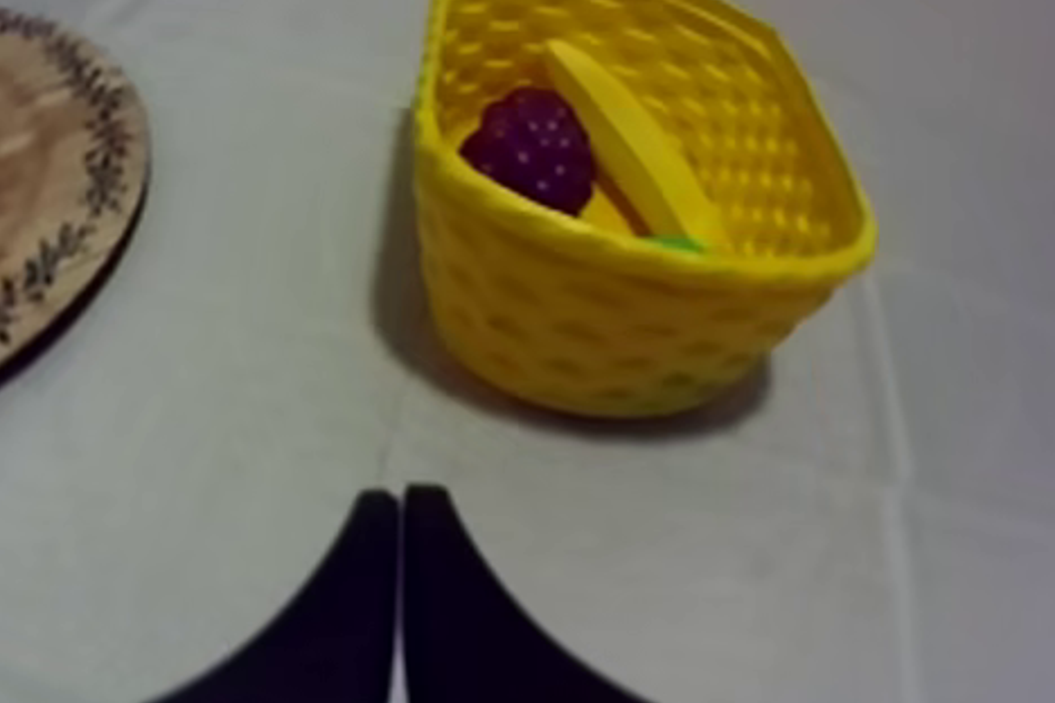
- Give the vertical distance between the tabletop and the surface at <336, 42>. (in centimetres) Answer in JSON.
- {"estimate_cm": 0.0}
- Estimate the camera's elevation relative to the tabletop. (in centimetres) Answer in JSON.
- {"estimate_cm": 26.1}
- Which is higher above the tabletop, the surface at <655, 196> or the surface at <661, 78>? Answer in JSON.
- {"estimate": "surface at <661, 78>"}
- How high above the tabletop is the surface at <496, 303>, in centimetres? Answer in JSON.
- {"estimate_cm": 5.4}
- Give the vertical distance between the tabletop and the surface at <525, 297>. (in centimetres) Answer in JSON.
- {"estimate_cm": 6.3}
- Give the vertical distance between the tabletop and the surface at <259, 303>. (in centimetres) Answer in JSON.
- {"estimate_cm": 0.0}
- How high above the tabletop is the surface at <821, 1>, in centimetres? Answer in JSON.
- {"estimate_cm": 5.4}
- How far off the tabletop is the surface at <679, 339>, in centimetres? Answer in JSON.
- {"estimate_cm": 6.3}
